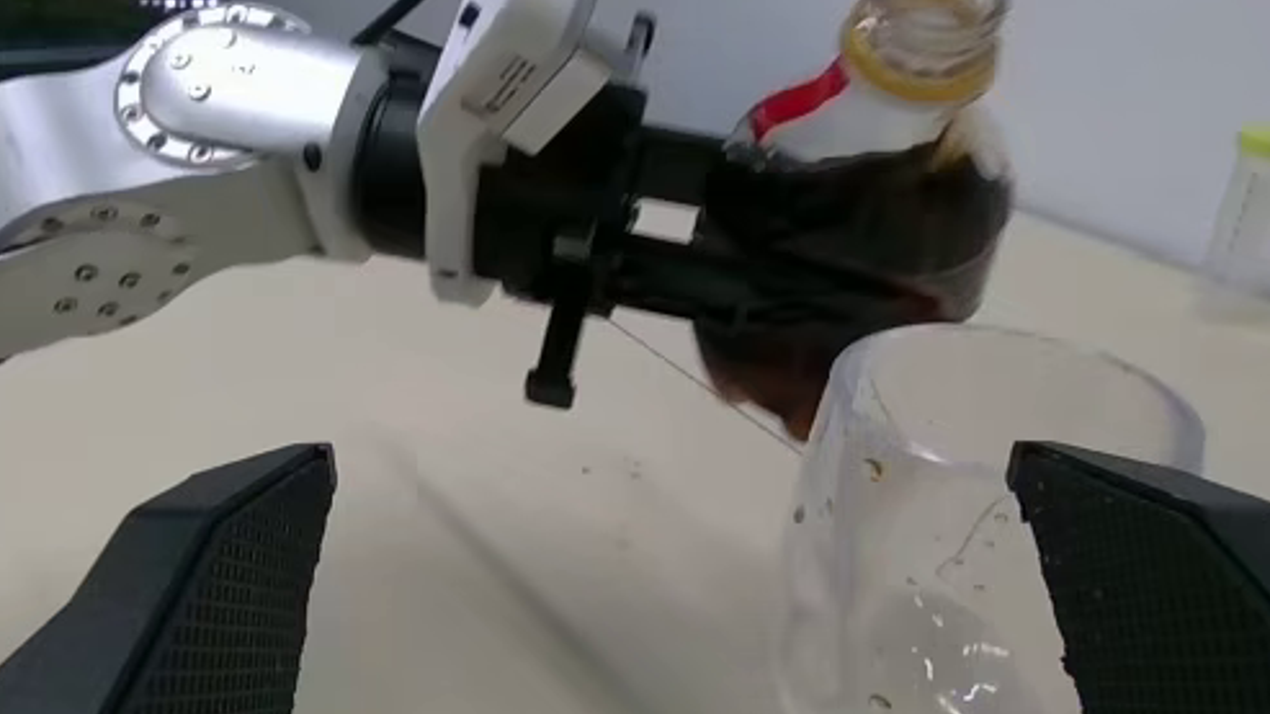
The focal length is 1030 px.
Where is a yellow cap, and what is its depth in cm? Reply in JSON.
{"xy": [1260, 140], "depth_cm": 56.8}
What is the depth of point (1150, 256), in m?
0.68
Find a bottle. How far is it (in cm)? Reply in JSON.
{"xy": [866, 171], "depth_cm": 22.7}
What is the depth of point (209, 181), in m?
0.25
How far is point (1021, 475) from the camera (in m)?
0.10
